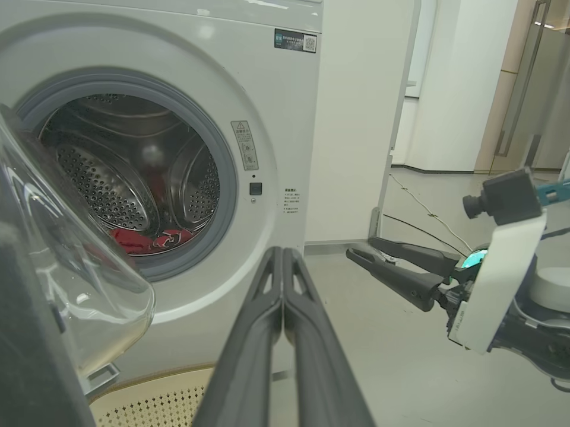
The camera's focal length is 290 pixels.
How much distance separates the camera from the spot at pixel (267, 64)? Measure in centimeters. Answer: ~40.6cm
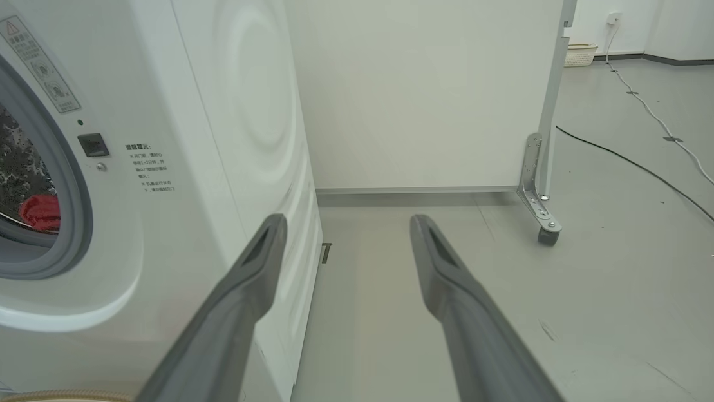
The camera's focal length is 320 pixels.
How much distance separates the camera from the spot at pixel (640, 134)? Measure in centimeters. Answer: ~130.1cm
